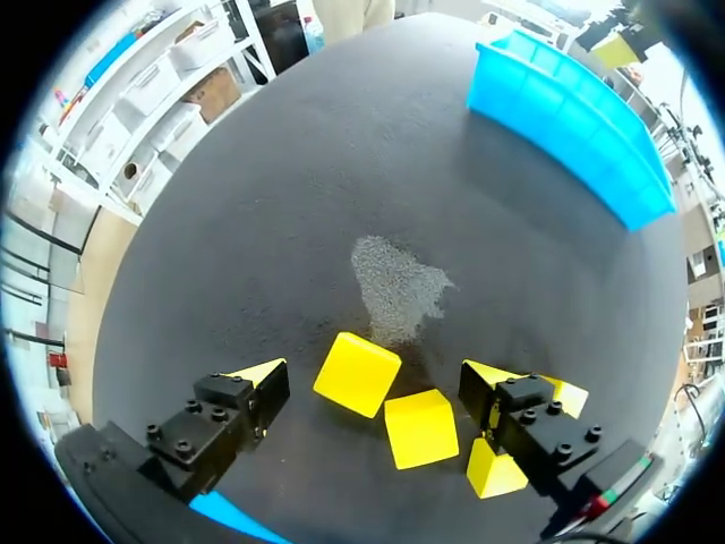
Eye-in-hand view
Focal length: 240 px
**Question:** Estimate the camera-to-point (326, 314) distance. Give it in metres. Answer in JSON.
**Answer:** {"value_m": 0.131}

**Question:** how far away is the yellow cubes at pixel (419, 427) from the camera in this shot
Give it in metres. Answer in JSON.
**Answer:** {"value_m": 0.090}

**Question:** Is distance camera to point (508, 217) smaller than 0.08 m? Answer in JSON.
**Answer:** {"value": false}

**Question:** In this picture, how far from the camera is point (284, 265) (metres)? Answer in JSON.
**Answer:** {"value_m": 0.139}

